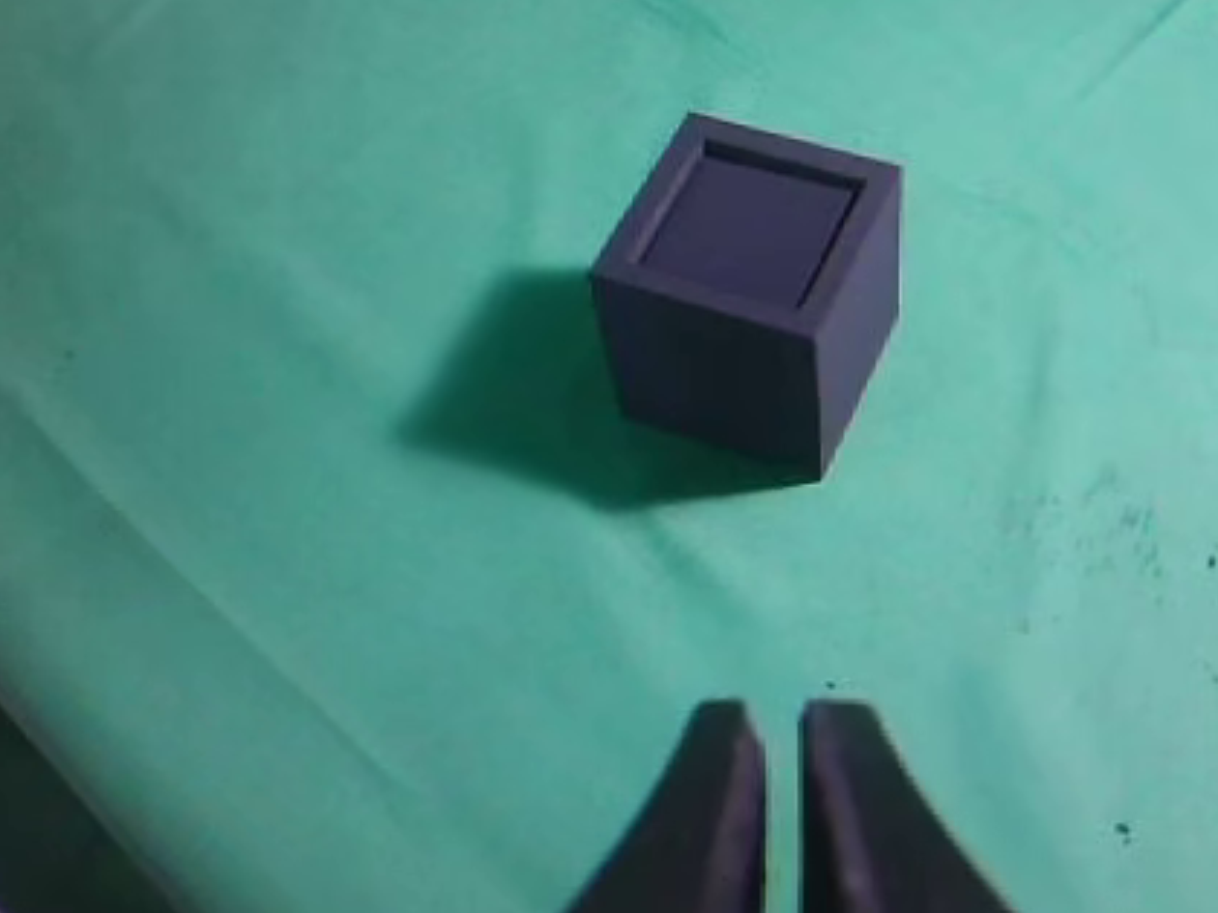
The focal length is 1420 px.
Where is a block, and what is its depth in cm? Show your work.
Location: (749, 230)
Edge pixels: (697, 435), (795, 140)
Span in pixels = sqrt((795 - 697)^2 + (435 - 140)^2) = 311 px
Physical span ≈ 10.9 cm
Distance = focal length * physical span / span in pixels = 1420 * 10.9 / 311 = 49.8 cm
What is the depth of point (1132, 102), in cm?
61.5
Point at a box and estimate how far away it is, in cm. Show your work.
Location: (720, 369)
Edge pixels: (693, 438), (800, 140)
Span in pixels = sqrt((800 - 693)^2 + (438 - 140)^2) = 317 px
Physical span ≈ 11.2 cm
Distance = focal length * physical span / span in pixels = 1420 * 11.2 / 317 = 50.2 cm
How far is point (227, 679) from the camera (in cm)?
47.1
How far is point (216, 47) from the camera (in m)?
0.67
